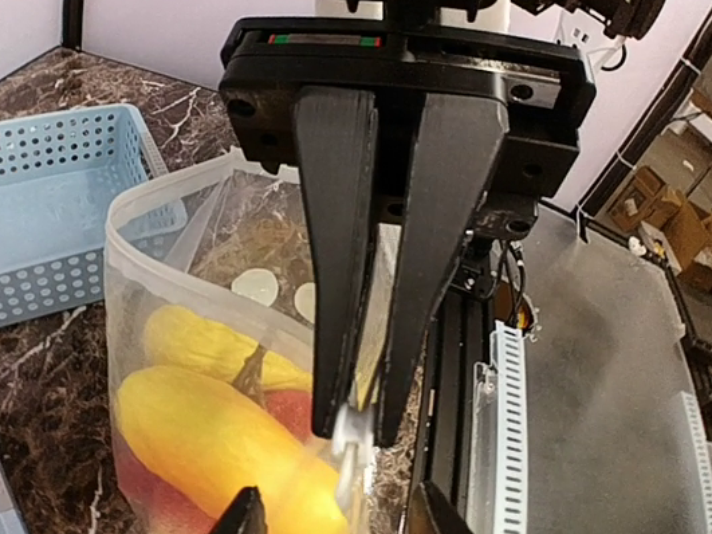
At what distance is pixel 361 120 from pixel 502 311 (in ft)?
1.616

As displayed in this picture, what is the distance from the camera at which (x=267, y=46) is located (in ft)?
0.352

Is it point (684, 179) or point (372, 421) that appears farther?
point (684, 179)

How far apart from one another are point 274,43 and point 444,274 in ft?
0.235

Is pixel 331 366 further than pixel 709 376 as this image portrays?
No

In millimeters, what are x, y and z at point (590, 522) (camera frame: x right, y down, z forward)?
(248, 264, 387)

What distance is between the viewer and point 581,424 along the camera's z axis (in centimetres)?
47.0

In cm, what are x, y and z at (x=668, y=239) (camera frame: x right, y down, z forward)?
(215.6, -18.0, 267.0)

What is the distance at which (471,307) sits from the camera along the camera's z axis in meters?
0.534

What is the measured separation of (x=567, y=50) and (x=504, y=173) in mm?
40

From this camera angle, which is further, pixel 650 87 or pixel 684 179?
pixel 684 179

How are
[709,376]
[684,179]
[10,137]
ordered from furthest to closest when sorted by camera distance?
[684,179] → [709,376] → [10,137]

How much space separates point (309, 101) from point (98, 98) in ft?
2.060

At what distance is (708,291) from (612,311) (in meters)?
2.820

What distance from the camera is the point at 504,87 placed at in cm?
10.0

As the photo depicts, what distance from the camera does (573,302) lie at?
0.616 metres

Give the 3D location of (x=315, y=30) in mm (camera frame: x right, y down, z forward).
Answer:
(-10, -62, 110)

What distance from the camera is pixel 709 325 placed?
2.288m

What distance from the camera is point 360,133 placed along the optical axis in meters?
0.098

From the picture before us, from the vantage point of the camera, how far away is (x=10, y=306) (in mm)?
302

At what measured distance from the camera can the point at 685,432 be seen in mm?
523

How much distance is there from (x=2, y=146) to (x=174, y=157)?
8.59 inches

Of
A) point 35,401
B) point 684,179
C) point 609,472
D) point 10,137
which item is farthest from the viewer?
point 684,179
